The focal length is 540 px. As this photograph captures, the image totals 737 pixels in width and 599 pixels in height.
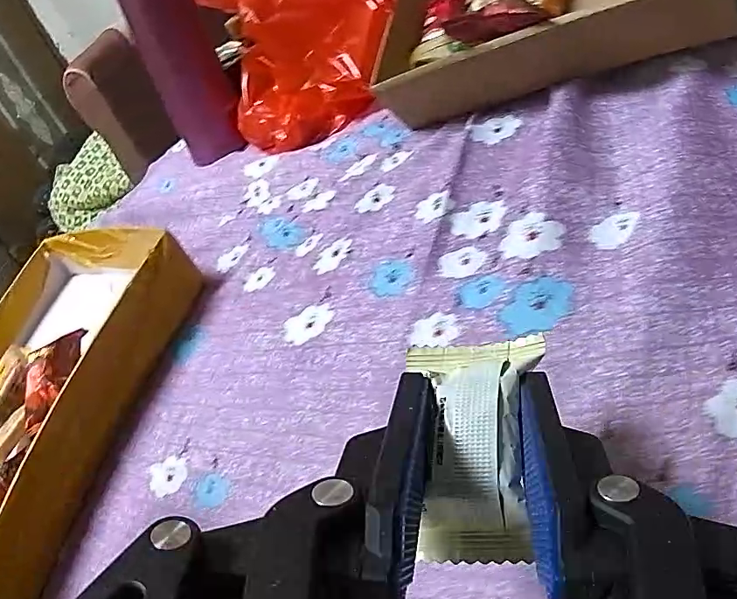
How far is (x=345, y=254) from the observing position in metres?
0.27

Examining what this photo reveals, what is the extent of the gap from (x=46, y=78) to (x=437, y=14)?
11.082ft

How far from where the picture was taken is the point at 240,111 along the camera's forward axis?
397 mm

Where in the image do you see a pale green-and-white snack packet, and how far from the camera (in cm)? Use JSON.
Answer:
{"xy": [475, 436], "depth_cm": 10.9}

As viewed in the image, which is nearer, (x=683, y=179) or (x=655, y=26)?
(x=683, y=179)

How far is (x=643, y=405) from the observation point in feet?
0.47

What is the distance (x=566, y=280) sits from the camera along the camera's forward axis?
0.18m

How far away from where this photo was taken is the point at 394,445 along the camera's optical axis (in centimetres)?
9.5

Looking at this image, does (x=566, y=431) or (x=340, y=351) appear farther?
(x=340, y=351)

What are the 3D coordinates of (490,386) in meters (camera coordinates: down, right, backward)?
(0.020, 0.027, -0.116)

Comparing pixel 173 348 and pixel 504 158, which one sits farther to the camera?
pixel 173 348

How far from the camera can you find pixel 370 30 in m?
0.33

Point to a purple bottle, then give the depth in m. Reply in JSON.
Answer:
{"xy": [176, 34], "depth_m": 0.390}

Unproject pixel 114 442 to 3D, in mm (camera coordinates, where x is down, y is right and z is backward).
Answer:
(80, -143, -267)

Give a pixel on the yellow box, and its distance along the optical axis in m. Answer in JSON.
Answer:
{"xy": [123, 323], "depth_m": 0.273}

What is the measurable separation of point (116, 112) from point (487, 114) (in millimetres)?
1285

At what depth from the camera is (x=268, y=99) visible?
38.9 cm

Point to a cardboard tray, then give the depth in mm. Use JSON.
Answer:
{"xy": [569, 43], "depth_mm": 221}

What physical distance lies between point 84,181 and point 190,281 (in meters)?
1.85

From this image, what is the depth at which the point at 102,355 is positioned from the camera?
26.2cm

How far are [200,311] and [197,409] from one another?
7.4 centimetres
